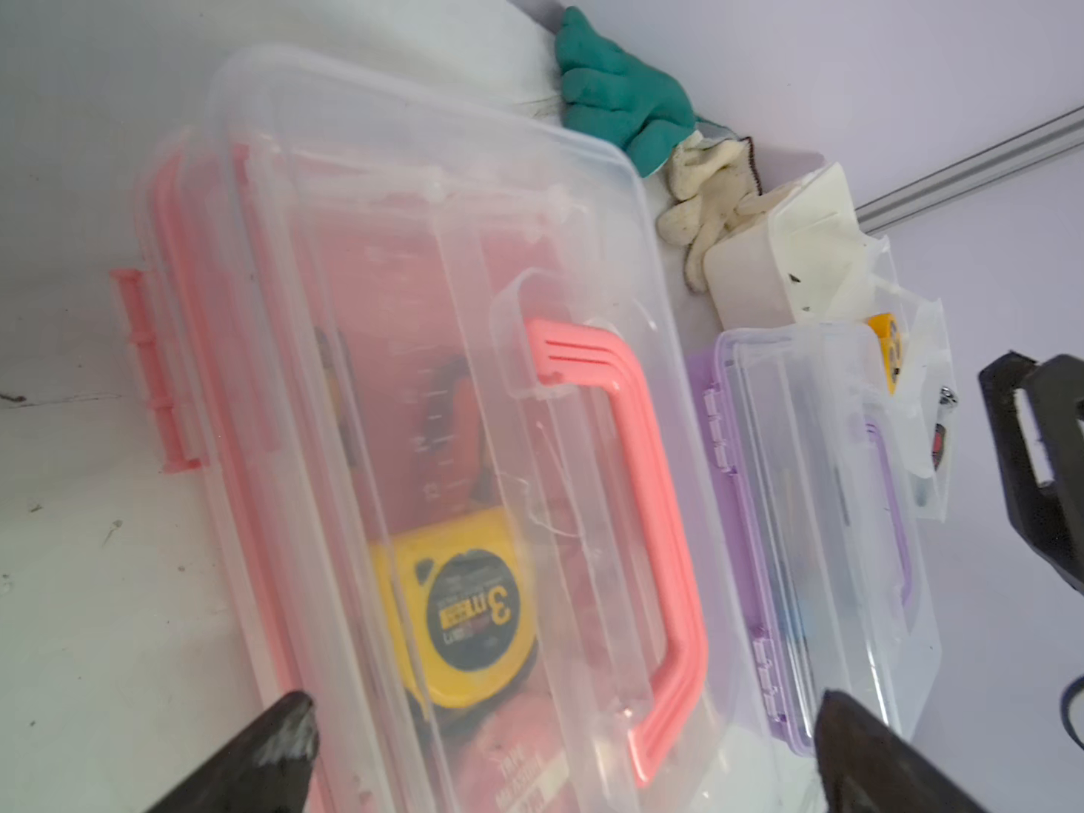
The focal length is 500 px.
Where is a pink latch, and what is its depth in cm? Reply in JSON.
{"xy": [126, 275], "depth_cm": 17.5}
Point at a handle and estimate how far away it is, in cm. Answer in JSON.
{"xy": [580, 356], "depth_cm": 13.7}
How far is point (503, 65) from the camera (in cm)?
32.9
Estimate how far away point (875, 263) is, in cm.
58.0
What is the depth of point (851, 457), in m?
0.325
